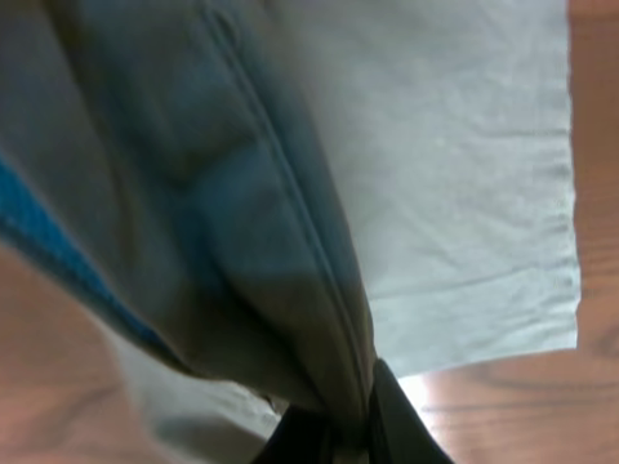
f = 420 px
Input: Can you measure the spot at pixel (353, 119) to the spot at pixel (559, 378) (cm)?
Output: 24.1 cm
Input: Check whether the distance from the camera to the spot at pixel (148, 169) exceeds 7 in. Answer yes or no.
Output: yes
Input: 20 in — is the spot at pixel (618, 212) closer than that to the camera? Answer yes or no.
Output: yes
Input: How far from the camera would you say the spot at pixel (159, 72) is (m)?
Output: 0.214 m
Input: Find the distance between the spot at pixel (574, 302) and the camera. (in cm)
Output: 27.8 cm
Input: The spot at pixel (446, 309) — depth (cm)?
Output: 27.9 cm
